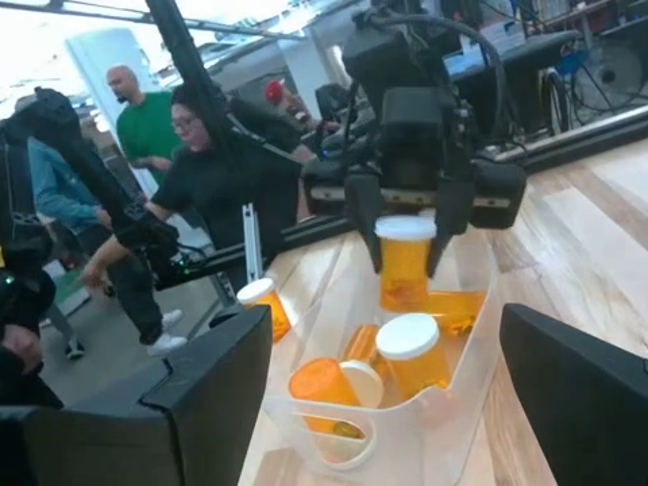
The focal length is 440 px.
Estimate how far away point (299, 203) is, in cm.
83.8
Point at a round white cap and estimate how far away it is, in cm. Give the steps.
Location: (261, 288)
Opposite edges: (239, 301), (271, 279)
Size in pixels = sqrt((271 - 239)^2 + (301 - 279)^2) = 39 px
Actual size ≈ 4.5 cm
Distance from the camera = focal length * actual size / size in pixels = 440 * 4.5 / 39 = 50.8 cm
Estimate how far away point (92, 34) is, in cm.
342.8
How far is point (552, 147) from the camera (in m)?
0.721
